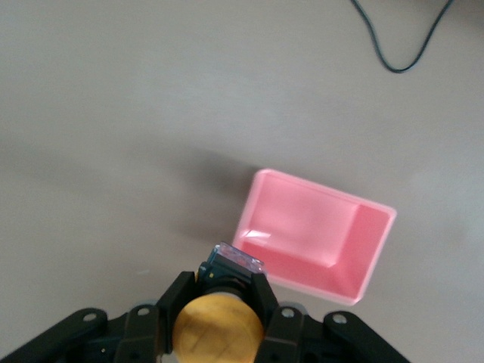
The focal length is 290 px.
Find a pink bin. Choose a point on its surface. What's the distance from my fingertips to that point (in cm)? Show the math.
Where the fingertips would meet: pixel (224, 289), depth ≈ 16.4 cm
Pink bin: pixel (318, 236), depth ≈ 36.9 cm
Ahead = object depth − fingertip depth = 36.9 − 16.4 = 20.5 cm
Right of the fingertips ≈ 10.5 cm
Down from the fingertips ≈ 0.8 cm
Straight-line distance = √(ahead² + right² + down²) = √(20.5² + 10.5² + 0.8²) = 23.0 cm
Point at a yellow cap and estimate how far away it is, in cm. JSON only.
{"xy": [217, 329], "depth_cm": 11.8}
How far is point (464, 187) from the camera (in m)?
0.358
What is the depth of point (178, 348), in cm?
11.9
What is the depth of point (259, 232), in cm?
36.8
